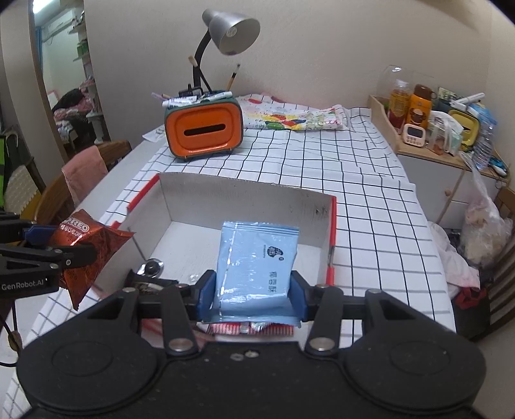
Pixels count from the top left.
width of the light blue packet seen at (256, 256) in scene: 0.04 m
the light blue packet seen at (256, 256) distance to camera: 0.15 m
